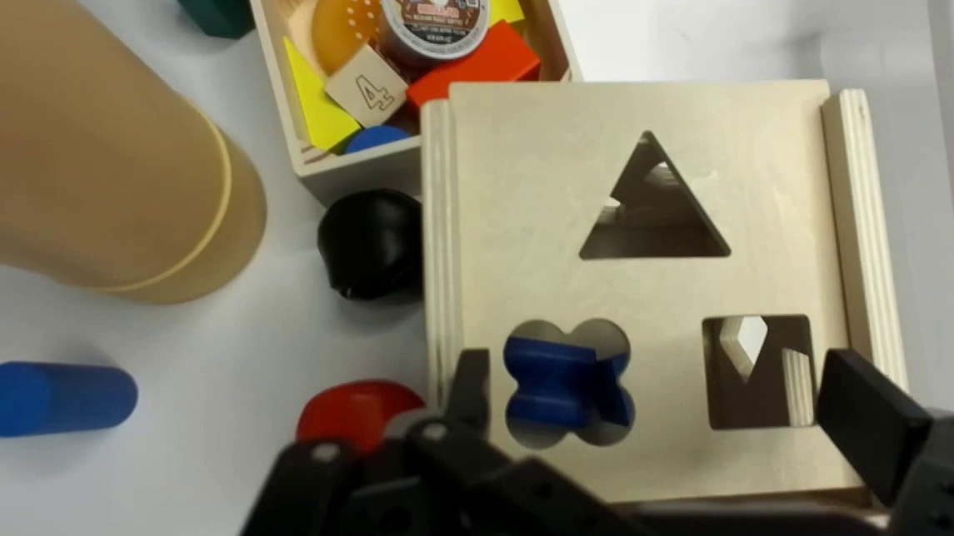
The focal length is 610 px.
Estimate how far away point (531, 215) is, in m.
0.182
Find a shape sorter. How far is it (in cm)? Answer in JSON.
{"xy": [525, 209], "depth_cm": 18.2}
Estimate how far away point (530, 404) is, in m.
0.178
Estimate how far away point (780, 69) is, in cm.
35.4
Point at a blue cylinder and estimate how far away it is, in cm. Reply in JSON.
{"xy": [66, 398], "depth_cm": 24.7}
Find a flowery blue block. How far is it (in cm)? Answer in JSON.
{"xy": [550, 382], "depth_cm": 18.1}
